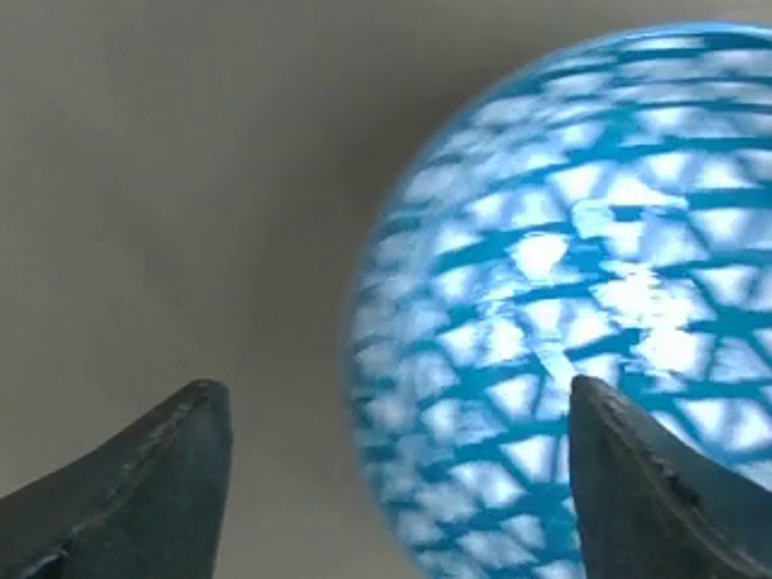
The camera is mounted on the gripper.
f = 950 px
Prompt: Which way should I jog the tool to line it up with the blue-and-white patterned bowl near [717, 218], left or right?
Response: I'm going with right.

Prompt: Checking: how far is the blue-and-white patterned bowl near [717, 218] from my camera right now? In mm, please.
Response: Roughly 189 mm from the viewpoint.

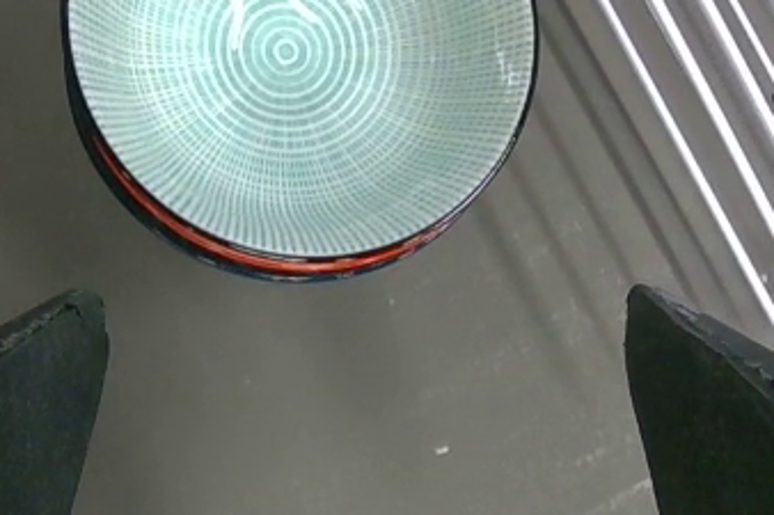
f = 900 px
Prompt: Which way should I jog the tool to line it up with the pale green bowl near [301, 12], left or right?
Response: I'm going with left.

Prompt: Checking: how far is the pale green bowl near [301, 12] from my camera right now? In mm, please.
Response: Roughly 238 mm from the viewpoint.

